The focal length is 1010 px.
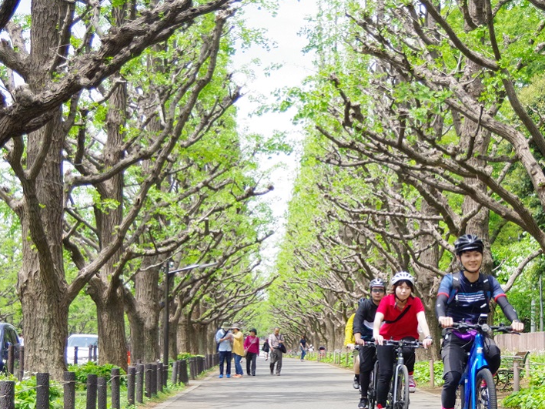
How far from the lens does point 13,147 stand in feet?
47.1

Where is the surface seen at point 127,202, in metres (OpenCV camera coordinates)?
(-4.30, -0.07, 30.14)

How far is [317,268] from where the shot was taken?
5749 cm

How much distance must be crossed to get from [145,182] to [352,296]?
2860cm

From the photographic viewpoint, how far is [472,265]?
8513mm

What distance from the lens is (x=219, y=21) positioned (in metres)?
17.3

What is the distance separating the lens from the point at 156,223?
23222mm

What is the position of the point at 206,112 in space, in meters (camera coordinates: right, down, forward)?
(-1.80, -2.53, 27.81)

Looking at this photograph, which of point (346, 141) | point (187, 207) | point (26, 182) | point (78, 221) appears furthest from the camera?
point (187, 207)

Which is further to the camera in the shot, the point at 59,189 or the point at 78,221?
the point at 78,221

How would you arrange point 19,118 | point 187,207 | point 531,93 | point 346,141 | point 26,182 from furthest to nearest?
point 531,93 > point 187,207 > point 346,141 > point 26,182 > point 19,118

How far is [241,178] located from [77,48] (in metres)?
13.2

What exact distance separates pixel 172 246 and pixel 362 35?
20.6ft

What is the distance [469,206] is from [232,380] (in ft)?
45.7

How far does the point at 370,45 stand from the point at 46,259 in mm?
6424

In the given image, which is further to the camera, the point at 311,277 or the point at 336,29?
the point at 311,277

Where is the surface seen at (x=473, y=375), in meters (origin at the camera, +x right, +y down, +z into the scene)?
(1.61, 1.36, 8.04)

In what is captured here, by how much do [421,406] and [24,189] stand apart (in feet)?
24.3

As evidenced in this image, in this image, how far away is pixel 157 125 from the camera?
2707cm

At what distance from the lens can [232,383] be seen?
100 feet

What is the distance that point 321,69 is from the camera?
72.1ft

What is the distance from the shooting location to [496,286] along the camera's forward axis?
8701 mm

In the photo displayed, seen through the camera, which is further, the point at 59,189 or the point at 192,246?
the point at 192,246
